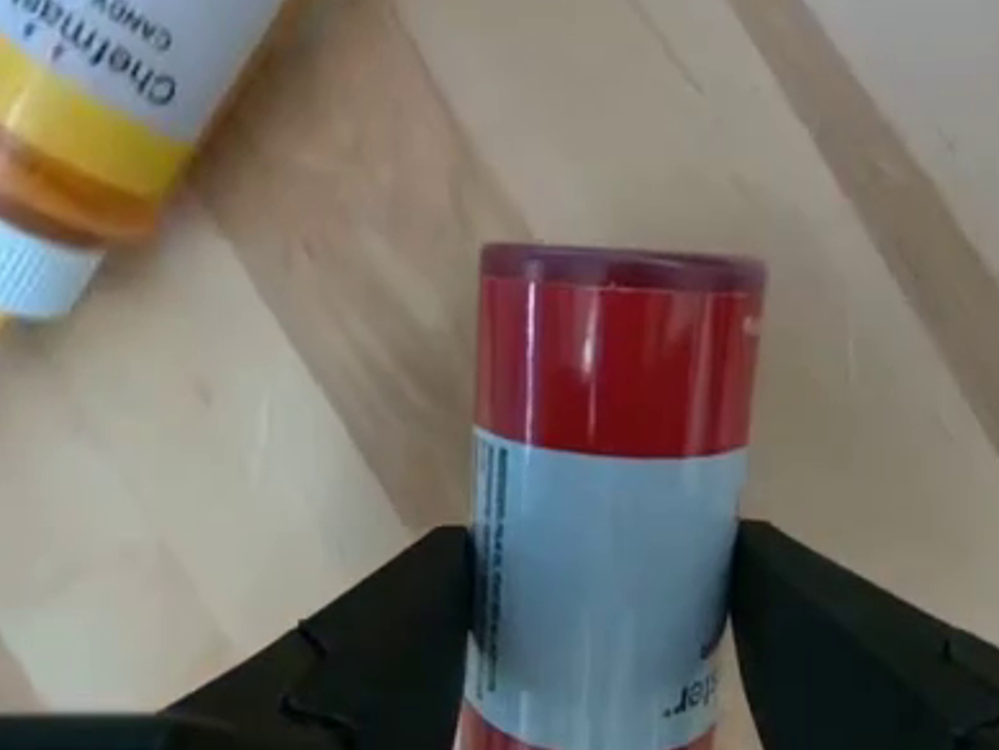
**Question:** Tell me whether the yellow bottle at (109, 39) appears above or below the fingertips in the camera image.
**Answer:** above

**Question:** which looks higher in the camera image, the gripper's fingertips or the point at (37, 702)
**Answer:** the gripper's fingertips

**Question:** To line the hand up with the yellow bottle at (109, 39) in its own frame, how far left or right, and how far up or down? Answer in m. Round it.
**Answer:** left 0.07 m, up 0.07 m

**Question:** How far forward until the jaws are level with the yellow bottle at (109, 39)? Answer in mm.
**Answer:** approximately 25 mm

